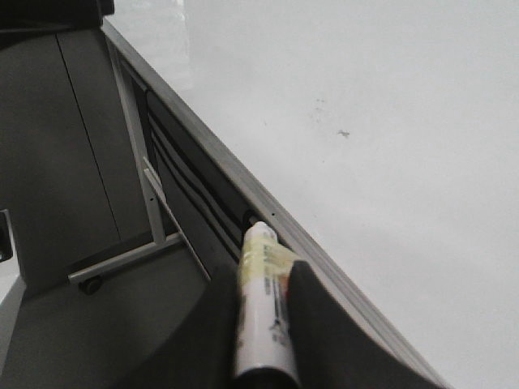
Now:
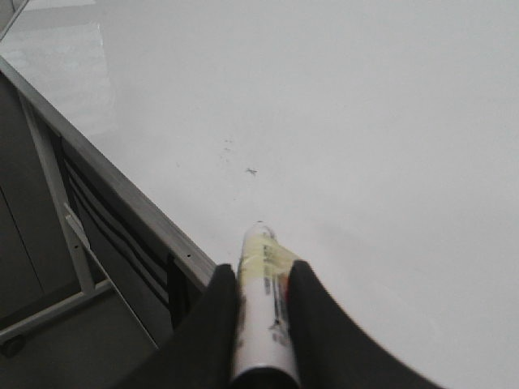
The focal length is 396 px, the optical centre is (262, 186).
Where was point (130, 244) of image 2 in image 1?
[207, 200]
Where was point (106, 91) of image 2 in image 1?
[196, 46]
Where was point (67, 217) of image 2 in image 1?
[145, 170]
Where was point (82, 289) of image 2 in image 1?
[154, 240]
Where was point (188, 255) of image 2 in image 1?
[272, 214]
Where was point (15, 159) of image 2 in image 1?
[102, 112]
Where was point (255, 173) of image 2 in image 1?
[347, 135]
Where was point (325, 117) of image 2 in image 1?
[435, 78]
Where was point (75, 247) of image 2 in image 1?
[151, 200]
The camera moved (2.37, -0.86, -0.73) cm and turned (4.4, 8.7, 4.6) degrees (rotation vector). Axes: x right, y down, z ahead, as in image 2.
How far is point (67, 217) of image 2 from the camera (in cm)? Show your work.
Match in image 1: (145, 170)
Lens distortion: small
Without the rotation = (145, 170) rotated by (-4.4, -8.7, -4.6) degrees = (76, 213)
Parallax in x = 76 − 67 = 9 px, too small to triangulate
Depth by eye ≈ 98.9 cm
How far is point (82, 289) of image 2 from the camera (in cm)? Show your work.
Match in image 1: (154, 240)
Lens distortion: small
Without the rotation = (154, 240) rotated by (-4.4, -8.7, -4.6) degrees = (90, 287)
Parallax in x = 90 − 82 = 8 px, too small to triangulate
Depth by eye ≈ 119.5 cm
